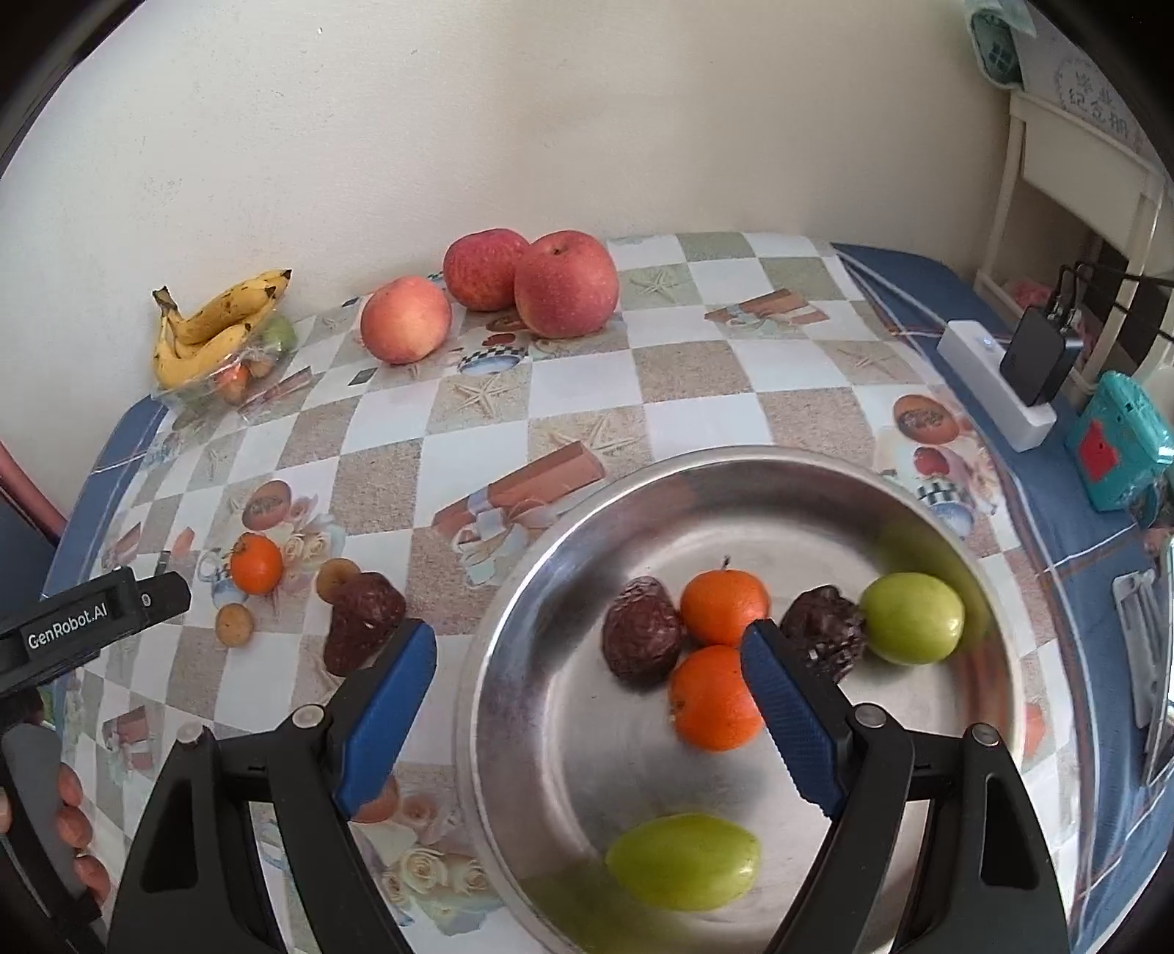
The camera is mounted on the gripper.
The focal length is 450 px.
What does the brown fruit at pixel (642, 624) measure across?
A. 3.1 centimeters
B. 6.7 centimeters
A. 3.1 centimeters
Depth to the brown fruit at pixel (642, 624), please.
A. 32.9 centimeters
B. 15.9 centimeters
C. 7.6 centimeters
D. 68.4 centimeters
B. 15.9 centimeters
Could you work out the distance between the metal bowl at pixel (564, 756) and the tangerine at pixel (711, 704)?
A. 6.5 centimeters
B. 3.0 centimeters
A. 6.5 centimeters
